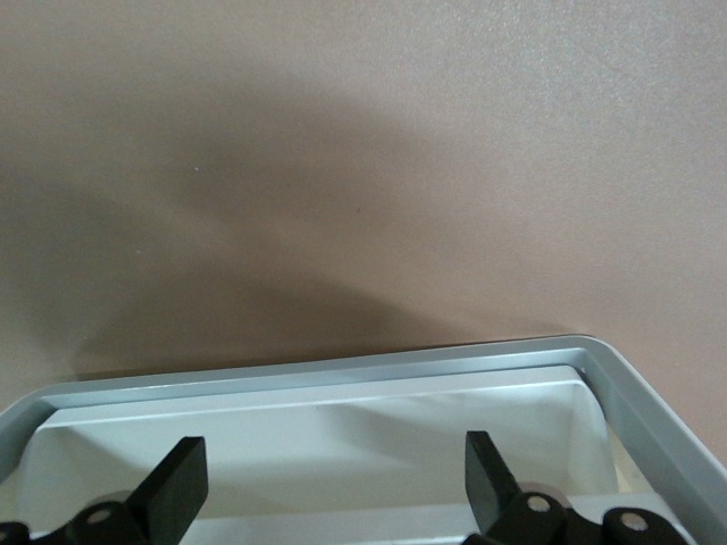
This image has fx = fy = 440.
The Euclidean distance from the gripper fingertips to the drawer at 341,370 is 3.6 centimeters.
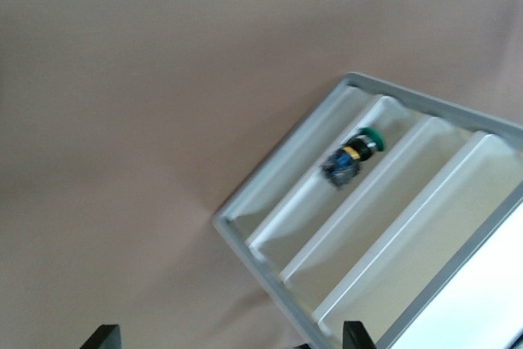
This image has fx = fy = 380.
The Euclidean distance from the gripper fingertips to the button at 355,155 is 32.4 centimeters.
